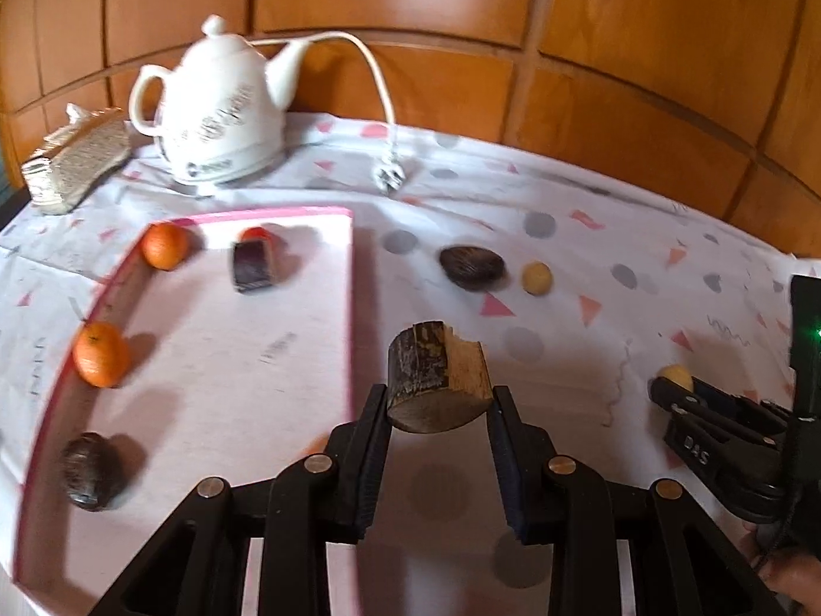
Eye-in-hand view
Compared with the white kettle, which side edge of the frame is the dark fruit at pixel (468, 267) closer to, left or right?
right

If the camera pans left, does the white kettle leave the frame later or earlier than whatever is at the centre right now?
later

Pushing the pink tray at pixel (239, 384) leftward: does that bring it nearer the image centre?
no

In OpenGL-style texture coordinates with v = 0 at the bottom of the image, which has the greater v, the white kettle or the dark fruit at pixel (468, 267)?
the white kettle

